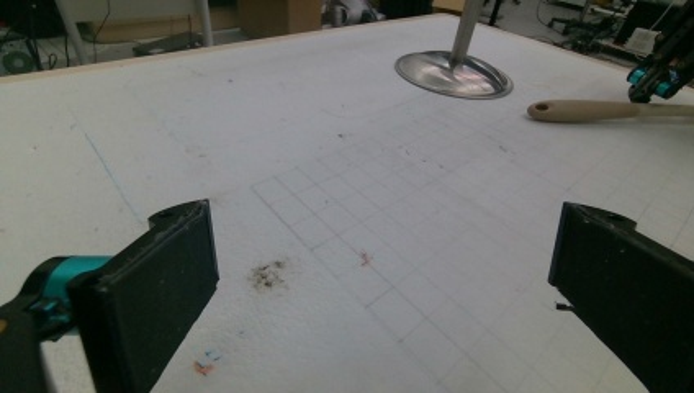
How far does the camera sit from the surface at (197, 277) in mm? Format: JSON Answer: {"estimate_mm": 81}
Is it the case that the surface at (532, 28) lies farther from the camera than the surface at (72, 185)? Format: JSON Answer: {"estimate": true}
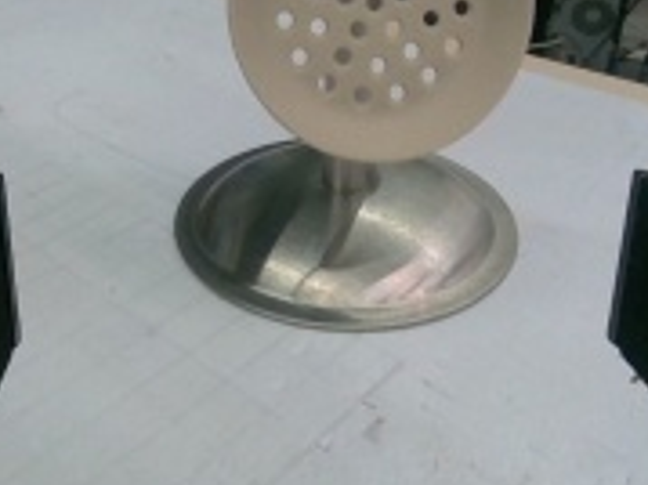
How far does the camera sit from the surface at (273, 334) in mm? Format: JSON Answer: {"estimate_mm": 289}
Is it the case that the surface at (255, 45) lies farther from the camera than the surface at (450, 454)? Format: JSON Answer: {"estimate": true}
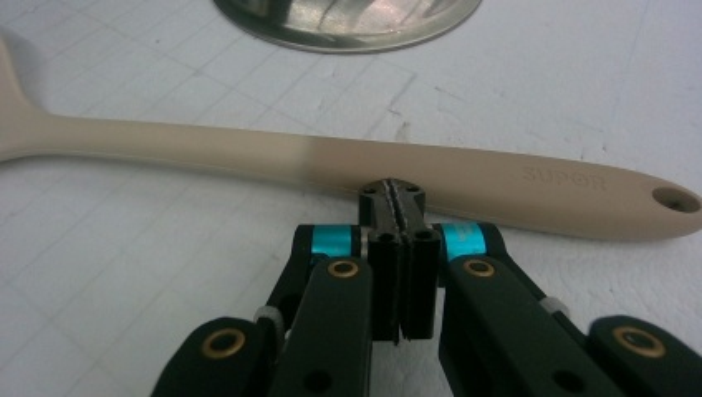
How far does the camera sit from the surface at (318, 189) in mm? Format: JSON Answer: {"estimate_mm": 119}
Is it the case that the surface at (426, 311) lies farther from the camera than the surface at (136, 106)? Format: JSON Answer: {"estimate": false}
